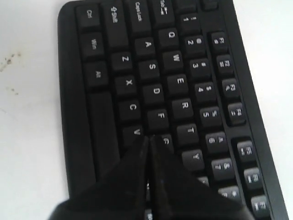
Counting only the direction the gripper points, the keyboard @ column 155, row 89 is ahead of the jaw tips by two inches.
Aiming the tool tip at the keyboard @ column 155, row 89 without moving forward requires zero inches to the right and one inch up.
